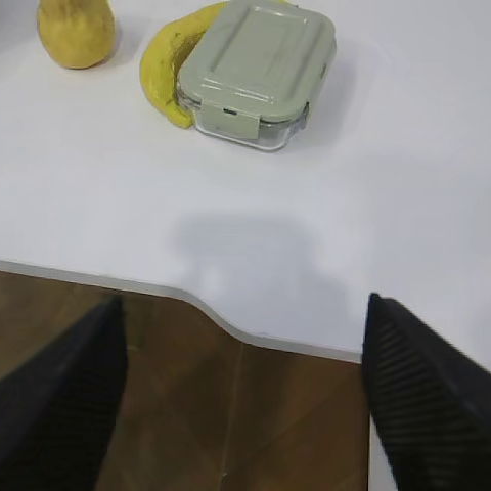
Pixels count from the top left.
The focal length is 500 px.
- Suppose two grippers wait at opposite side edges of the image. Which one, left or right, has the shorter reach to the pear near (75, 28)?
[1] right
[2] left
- [2]
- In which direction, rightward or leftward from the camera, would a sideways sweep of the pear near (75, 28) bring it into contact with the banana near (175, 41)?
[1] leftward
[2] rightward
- [2]
